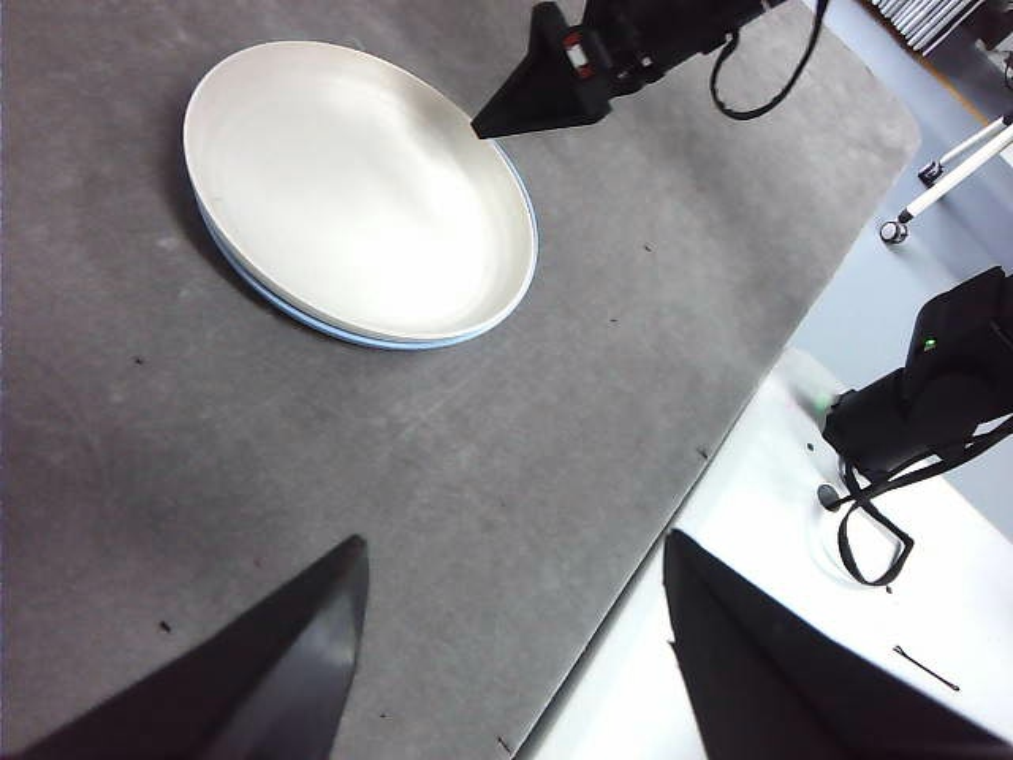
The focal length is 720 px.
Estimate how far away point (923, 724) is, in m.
0.07
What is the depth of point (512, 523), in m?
0.39
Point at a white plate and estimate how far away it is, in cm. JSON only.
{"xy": [350, 186], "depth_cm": 43.6}
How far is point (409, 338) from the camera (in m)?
0.39
